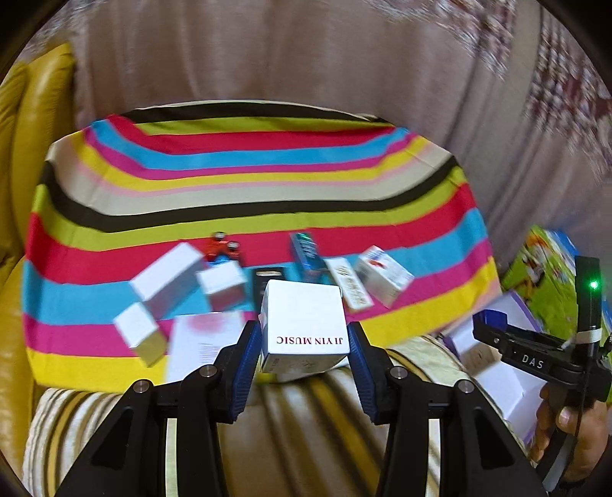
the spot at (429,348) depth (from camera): 8.5 in.
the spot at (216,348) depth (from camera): 6.5 in.
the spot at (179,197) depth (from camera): 15.1 in.
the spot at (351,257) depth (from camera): 13.5 in.
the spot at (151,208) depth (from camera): 13.8 in.
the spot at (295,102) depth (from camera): 21.5 in.
